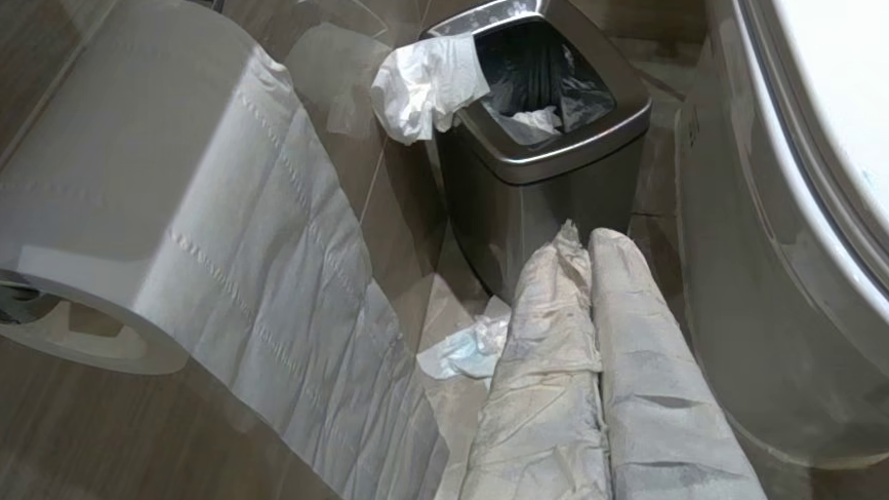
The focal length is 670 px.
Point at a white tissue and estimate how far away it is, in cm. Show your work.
Location: (430, 81)
Endpoints: (374, 107), (482, 71)
Span in the image = sqrt((482 - 374)**2 + (107 - 71)**2) = 114 px
True span ~ 10.4 cm
Distance = focal length * true span / span in the image = 670 * 10.4 / 114 = 61.1 cm
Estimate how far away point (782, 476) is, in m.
0.703
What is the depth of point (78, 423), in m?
0.277
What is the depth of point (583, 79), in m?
0.689
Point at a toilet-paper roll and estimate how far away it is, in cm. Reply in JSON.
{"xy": [165, 213], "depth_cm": 18.1}
